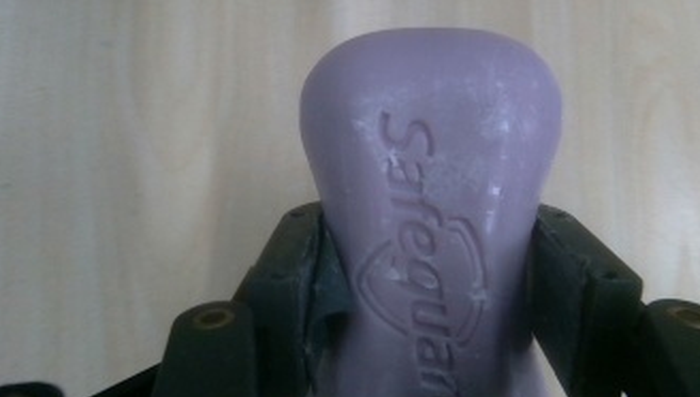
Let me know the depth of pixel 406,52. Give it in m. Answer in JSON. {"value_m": 0.073}
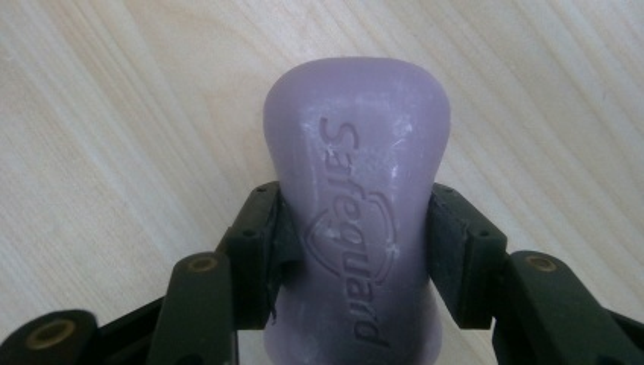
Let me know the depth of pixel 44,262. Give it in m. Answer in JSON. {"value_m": 0.133}
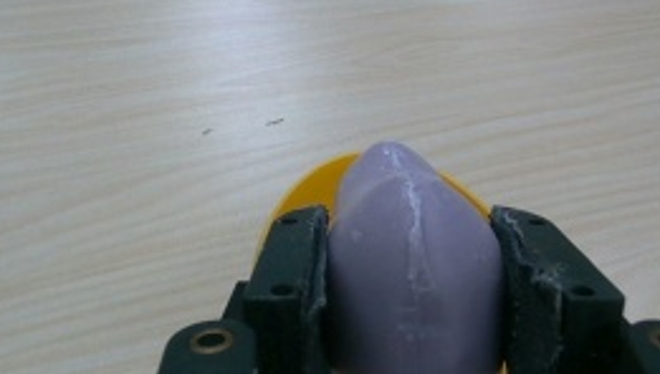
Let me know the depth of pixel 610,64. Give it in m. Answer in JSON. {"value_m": 0.307}
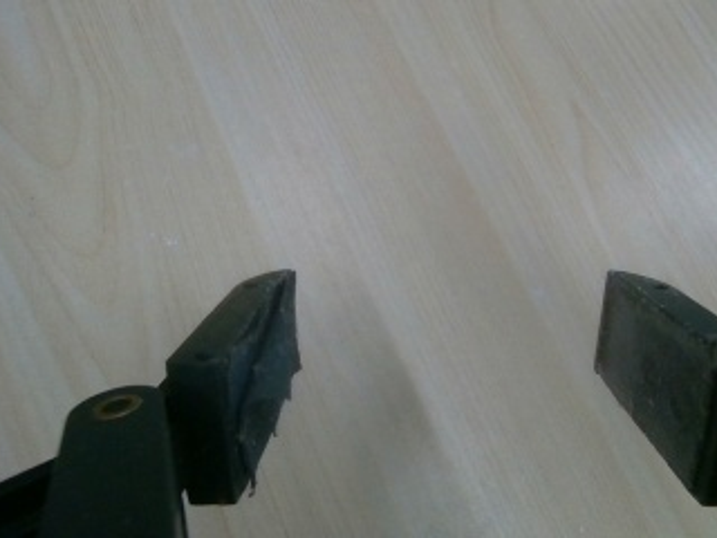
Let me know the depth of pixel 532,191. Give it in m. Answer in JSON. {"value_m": 0.192}
